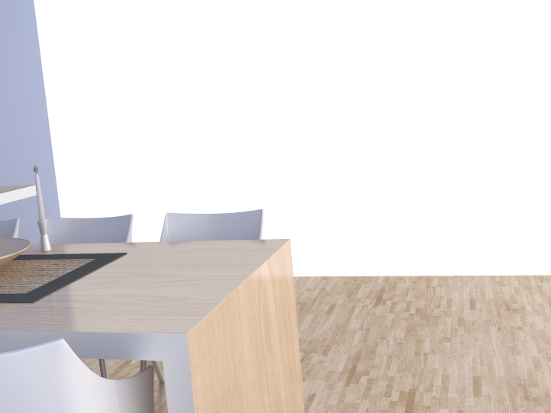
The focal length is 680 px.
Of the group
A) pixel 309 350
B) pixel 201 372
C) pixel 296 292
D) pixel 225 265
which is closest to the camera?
pixel 201 372

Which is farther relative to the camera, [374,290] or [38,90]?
[38,90]

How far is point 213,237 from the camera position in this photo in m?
2.89

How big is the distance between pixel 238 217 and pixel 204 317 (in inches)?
47.1

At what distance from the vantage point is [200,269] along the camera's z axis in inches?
85.3

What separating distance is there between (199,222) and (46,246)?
25.1 inches

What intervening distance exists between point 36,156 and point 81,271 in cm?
289

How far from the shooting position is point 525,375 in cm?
289

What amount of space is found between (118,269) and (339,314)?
1873 millimetres

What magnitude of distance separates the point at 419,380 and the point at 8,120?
3226 millimetres

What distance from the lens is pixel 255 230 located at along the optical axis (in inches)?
110

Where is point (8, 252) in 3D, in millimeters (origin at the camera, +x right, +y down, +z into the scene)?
(-972, 167, 2437)

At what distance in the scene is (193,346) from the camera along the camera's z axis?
1.60 m

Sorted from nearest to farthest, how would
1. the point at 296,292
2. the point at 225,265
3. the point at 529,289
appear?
the point at 225,265, the point at 529,289, the point at 296,292

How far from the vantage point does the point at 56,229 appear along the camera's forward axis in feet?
10.0

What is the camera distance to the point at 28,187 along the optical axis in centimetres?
402

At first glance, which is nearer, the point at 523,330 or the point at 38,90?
the point at 523,330

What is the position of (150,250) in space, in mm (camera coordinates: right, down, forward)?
(-463, 164, 2503)

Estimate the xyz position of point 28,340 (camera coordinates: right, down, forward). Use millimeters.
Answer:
(-618, 337, 1682)

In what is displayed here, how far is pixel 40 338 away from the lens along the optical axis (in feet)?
5.48

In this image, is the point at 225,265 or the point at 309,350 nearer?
the point at 225,265

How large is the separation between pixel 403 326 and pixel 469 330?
0.33 m

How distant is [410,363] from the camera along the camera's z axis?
311 centimetres
